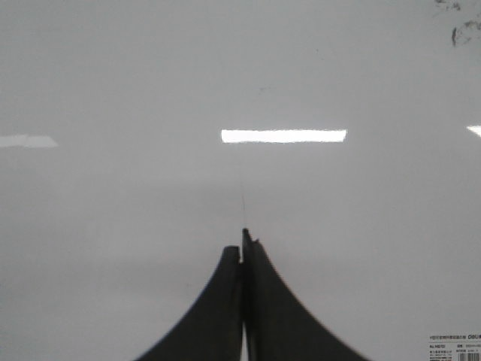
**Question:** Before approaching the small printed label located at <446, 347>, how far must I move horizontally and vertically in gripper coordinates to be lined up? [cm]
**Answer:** 17.3 to the right; 18.0 down

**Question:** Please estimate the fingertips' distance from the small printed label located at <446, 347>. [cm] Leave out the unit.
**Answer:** 29.1

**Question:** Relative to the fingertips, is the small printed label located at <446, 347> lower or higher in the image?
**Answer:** lower

